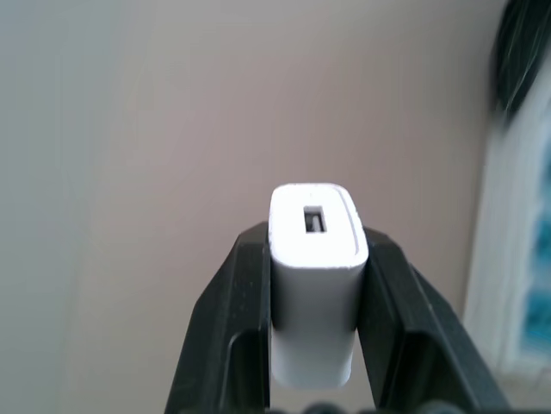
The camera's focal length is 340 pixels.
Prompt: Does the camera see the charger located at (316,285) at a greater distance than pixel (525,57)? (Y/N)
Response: N.

